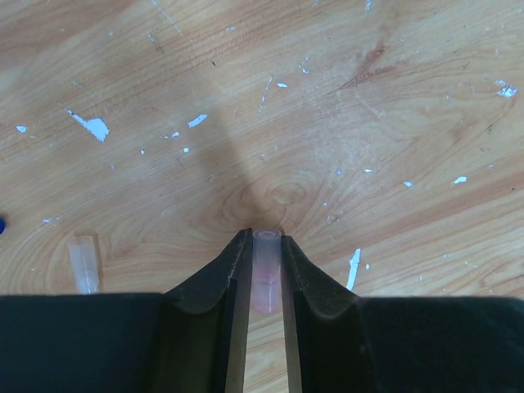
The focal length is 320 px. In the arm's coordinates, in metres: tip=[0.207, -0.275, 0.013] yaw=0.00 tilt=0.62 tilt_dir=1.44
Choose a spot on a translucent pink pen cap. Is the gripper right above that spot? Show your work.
Translucent pink pen cap: pixel (266, 298)
Spot straight below the gripper: (265, 239)
Error right in the image ≈ 0.001 m
Error up in the image ≈ -0.033 m
Image right, in the arm's axes = (cos(yaw), sin(yaw)) = (cos(0.00), sin(0.00)) = (1.000, 0.000)
Image up, in the arm's axes = (-sin(yaw), cos(yaw)) = (0.000, 1.000)
Move = error right × image right + error up × image up = 0.001 × (1.000, 0.000) + (-0.033) × (0.000, 1.000) = (0.001, -0.033) m
Target = tip + move = (0.207, -0.275) + (0.001, -0.033) = (0.208, -0.308) m
Distance to move = √(0.001² + (-0.033)²) = 0.033 m
Lined up (within 0.02 m)? 0.033 ≥ 0.02, so no
